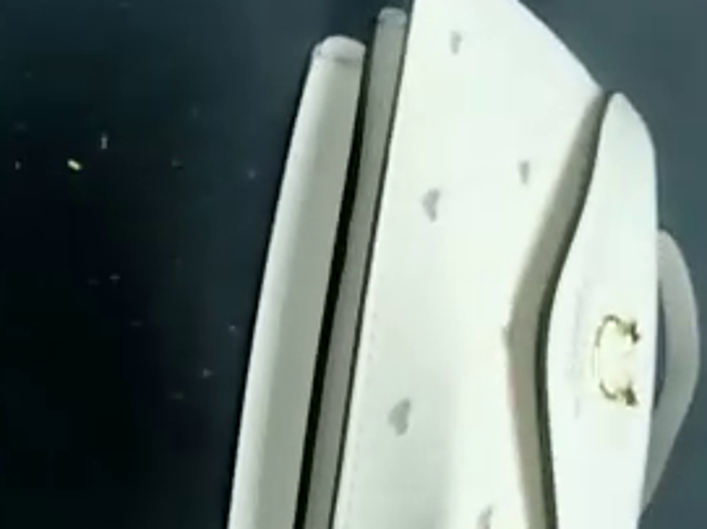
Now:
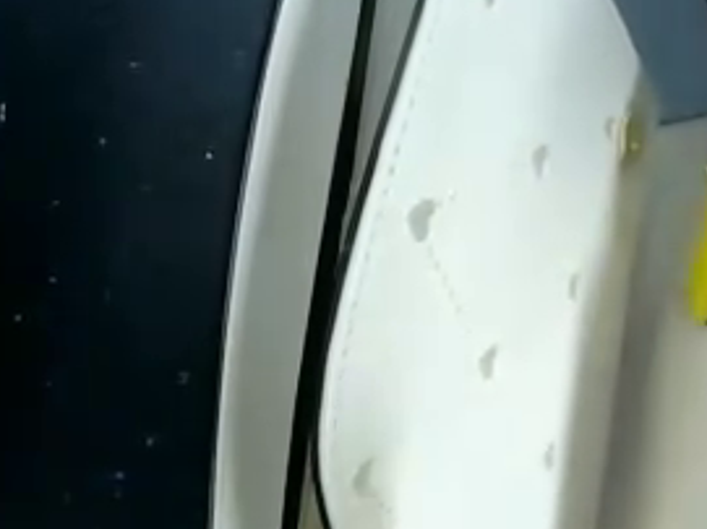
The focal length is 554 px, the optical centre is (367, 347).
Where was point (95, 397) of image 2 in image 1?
[166, 339]
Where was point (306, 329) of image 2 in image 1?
[329, 302]
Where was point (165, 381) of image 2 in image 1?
[219, 332]
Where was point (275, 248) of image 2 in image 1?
[303, 241]
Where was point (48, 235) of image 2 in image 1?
[137, 226]
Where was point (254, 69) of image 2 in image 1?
[283, 112]
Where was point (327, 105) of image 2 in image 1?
[342, 136]
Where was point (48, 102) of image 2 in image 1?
[135, 138]
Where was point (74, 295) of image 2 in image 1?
[154, 267]
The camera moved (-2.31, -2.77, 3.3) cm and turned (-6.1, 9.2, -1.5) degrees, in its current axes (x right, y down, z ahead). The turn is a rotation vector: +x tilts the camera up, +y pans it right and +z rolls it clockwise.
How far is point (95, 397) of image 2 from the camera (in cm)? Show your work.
Same point in image 1: (166, 339)
Lens distortion: too large to triangulate
Depth ~ 9.6 cm
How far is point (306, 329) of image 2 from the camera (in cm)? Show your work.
Same point in image 1: (329, 302)
Lens distortion: small
Without the rotation = (329, 302) rotated by (6.1, -9.2, 1.5) degrees = (239, 238)
Shift in y = 238 - 329 = -91 px
Pixels from centre = 238 - 347 = -109 px
Depth = (focal length * move down - pixels from centre * move ahead) / shift = (554 * (-2.77) - (-109) * 3.3) / (-91) = (-1534.58 - (-359.7)) / (-91) = -1174.88 / (-91) = 12.9 cm
